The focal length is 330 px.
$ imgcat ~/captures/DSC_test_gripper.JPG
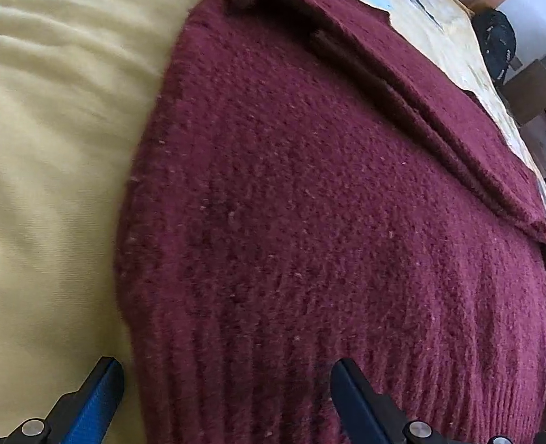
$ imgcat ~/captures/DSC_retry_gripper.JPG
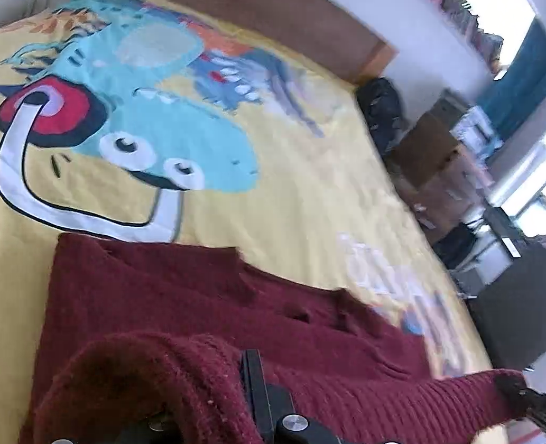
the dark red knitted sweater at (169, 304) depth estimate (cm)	26.8
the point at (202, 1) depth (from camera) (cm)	123.4
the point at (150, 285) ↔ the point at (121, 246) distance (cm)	5.1
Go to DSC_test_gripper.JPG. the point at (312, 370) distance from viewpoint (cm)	11.2
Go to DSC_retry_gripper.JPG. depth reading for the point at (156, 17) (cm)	96.9
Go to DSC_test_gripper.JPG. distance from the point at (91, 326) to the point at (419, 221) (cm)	16.7
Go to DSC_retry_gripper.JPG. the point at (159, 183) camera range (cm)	40.1
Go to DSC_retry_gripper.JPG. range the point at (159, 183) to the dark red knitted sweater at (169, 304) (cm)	19.0
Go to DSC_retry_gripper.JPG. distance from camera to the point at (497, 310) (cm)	104.8
